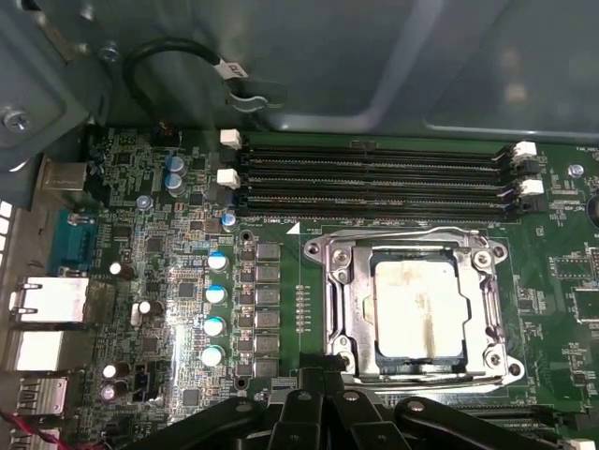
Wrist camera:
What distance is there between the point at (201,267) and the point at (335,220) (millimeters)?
approximately 69 millimeters
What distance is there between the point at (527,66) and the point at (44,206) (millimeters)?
approximately 211 millimeters
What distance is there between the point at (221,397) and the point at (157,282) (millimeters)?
approximately 59 millimeters
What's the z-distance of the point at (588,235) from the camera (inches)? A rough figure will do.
approximately 8 inches
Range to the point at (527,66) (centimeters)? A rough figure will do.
approximately 15 centimeters
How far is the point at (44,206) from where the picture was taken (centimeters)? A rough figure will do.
approximately 15 centimeters
